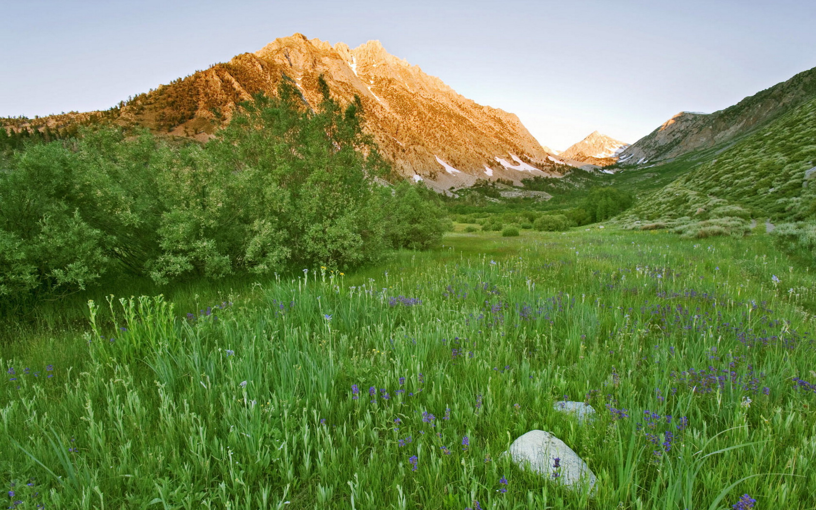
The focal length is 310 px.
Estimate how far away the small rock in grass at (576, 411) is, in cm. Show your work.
Opposite edges: (556, 401), (593, 419)
True size ~ 32.6 cm
Size in the image = sqrt((593 - 556)**2 + (419 - 401)**2) = 41 px
Depth = focal length * true size / size in the image = 310 * 32.6 / 41 = 246.5 cm
